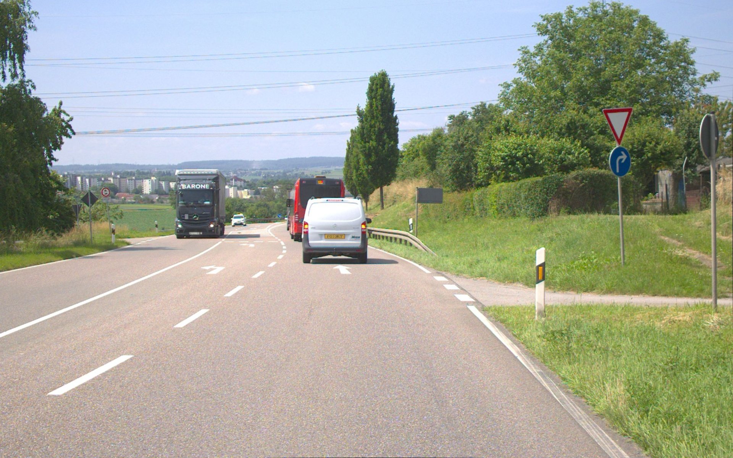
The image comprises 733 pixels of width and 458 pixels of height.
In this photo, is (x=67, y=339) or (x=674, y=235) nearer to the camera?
(x=67, y=339)

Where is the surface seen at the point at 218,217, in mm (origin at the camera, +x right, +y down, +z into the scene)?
(-8539, -377, 76637)

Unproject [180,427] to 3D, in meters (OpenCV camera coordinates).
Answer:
(-1.30, 1.43, 9.24)

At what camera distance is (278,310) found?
20070 millimetres

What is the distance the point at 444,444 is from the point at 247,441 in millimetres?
1314

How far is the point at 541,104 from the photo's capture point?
76.1 metres

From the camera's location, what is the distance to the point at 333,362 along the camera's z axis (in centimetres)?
1342

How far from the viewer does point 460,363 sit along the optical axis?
13169mm

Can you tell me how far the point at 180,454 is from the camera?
8.23m

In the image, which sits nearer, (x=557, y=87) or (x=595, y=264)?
(x=595, y=264)

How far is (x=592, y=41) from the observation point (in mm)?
74238

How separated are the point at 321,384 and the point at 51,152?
44.6 m

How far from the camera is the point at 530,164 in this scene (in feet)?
182

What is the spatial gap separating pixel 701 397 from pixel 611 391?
0.65m

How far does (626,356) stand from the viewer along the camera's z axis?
40.8 feet

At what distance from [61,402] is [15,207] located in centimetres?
4135

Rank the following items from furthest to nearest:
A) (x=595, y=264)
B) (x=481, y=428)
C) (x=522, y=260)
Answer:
(x=522, y=260) → (x=595, y=264) → (x=481, y=428)

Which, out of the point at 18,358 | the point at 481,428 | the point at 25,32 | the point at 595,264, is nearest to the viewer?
the point at 481,428

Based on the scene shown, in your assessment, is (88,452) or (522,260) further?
(522,260)

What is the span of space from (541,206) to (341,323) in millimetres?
31536

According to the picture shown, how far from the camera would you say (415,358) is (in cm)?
1366

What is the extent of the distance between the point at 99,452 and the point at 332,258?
29.0m

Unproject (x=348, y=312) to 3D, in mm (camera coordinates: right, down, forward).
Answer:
(-237, 1333, 19939)
